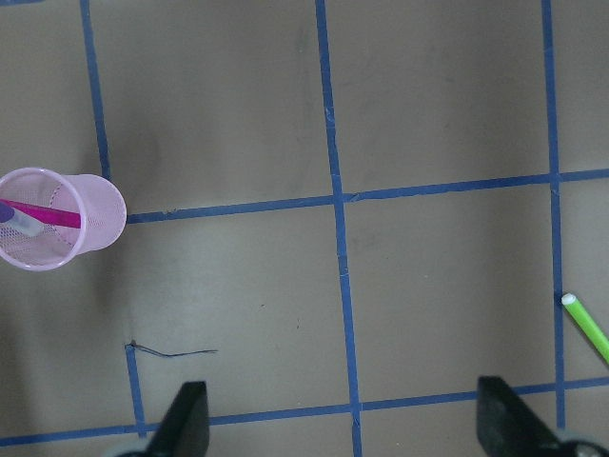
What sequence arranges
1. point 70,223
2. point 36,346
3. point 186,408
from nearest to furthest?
point 186,408 < point 70,223 < point 36,346

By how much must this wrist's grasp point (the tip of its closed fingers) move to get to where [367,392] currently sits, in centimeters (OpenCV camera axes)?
(5.8, 13.0, 34.6)

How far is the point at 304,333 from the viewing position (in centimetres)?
49.7

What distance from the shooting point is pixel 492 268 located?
19.38 inches

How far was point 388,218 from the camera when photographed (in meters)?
0.484

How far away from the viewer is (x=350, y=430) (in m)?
0.511

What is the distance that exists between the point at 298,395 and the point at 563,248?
340 millimetres

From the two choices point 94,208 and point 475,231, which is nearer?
point 94,208

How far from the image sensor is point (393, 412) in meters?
0.509

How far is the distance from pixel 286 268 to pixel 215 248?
0.266ft

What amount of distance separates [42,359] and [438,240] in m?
0.462

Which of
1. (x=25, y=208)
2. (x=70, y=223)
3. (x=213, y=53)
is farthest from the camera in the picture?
(x=213, y=53)

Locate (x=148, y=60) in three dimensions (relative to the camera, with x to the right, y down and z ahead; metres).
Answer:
(-0.165, -0.176, 0.462)

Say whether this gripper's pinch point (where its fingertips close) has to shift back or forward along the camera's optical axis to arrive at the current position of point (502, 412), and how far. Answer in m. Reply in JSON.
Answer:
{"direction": "back", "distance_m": 0.035}

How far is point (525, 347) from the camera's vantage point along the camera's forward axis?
503 mm

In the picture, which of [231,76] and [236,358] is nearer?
[231,76]

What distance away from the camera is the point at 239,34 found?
46.0cm

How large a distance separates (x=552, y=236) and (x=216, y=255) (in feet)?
1.219

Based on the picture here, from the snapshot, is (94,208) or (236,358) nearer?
(94,208)

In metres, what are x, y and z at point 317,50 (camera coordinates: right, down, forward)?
(0.011, -0.186, 0.464)

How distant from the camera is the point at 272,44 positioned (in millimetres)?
462

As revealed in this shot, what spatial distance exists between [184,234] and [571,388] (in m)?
0.475

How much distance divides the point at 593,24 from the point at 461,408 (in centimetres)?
44.5

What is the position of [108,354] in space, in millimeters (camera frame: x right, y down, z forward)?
(-222, 141, 496)

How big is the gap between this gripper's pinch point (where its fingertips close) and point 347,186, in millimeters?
338

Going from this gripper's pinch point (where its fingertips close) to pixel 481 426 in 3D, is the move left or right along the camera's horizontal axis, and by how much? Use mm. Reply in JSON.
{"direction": "right", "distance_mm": 45}

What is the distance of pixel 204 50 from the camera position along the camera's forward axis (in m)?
0.462
